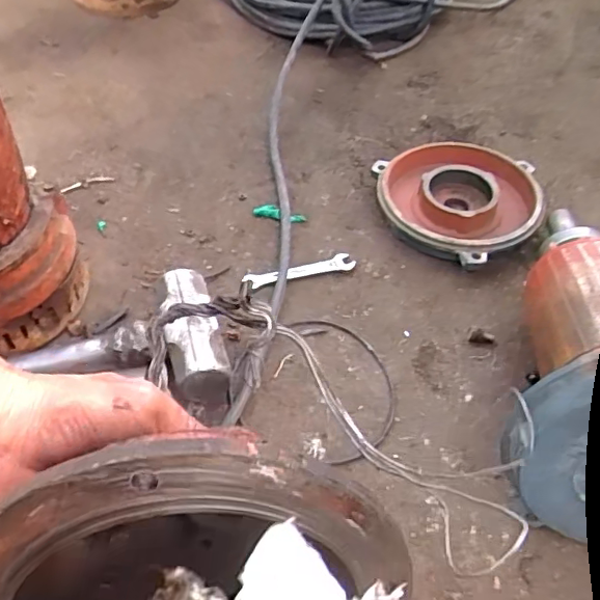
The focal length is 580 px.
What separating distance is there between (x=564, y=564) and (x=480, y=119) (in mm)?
558

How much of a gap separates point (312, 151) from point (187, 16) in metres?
0.416

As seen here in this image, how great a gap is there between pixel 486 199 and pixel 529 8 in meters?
0.456

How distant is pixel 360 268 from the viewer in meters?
0.615

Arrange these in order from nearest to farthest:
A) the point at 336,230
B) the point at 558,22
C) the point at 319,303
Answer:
the point at 319,303
the point at 336,230
the point at 558,22

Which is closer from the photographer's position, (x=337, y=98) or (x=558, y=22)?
(x=337, y=98)

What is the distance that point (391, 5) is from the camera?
2.742 feet

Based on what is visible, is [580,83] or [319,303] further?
[580,83]

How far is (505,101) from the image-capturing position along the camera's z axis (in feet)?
2.615

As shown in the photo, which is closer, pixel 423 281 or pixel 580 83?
pixel 423 281

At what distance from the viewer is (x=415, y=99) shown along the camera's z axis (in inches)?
31.25

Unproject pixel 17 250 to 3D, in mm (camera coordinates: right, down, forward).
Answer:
(-236, -41, 483)

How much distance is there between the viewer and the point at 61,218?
0.538 metres

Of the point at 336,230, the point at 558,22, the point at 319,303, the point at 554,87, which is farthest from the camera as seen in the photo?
the point at 558,22

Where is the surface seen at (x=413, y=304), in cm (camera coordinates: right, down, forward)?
(11.5, 0.5, 58.2)

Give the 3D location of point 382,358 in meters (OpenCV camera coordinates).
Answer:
(0.079, 0.056, 0.551)

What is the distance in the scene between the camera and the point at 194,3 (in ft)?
3.189

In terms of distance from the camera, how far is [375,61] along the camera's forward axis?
0.826m

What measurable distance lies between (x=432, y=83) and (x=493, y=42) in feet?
0.512

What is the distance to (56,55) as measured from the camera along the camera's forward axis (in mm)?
863

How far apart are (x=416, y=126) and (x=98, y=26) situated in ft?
1.828

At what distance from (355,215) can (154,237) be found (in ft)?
0.751

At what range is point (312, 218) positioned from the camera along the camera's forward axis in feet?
2.186
